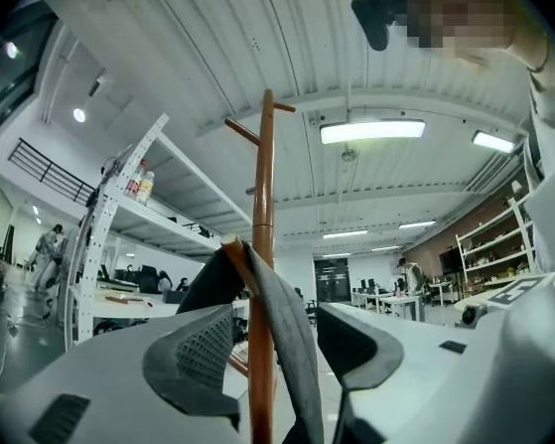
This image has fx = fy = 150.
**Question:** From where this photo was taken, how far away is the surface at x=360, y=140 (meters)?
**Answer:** 1.804 meters

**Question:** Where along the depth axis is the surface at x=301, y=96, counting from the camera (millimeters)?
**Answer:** 1308 millimeters

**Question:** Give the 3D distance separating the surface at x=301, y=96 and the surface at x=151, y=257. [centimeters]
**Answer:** 410.9 centimeters

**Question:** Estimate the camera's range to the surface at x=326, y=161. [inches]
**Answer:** 87.0 inches

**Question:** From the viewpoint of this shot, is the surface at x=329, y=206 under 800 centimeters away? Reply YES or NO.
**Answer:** YES

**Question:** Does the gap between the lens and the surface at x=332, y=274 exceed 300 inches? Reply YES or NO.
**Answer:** NO

